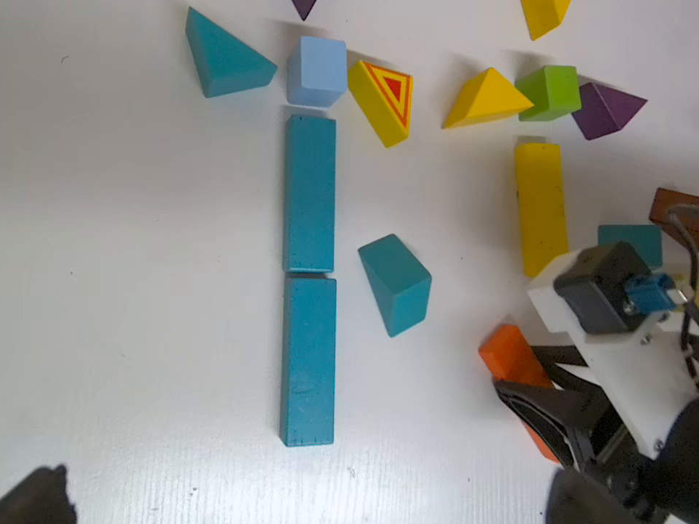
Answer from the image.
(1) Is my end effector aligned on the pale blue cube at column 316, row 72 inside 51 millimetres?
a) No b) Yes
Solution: b) Yes
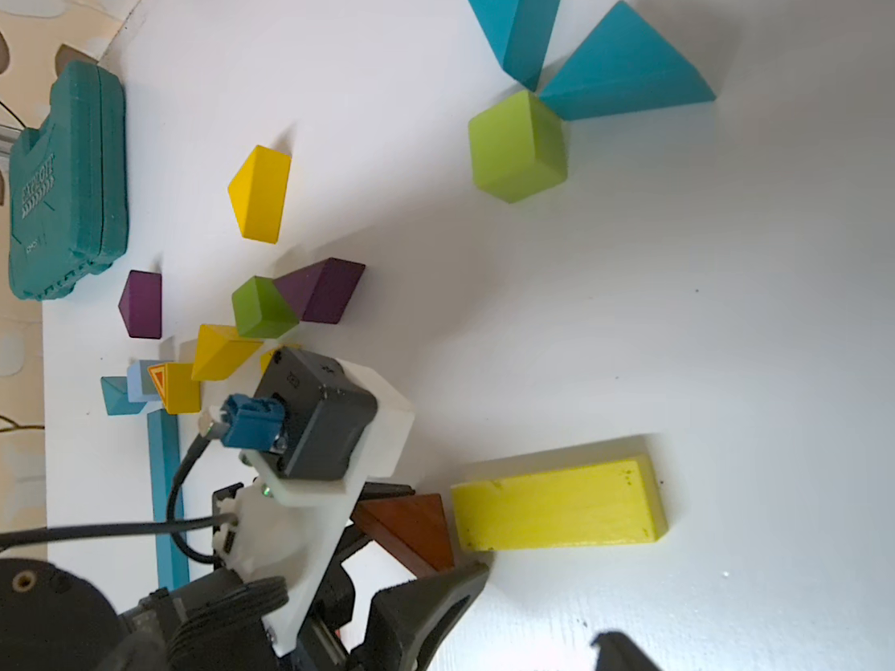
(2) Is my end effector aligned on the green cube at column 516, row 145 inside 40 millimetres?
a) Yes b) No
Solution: b) No
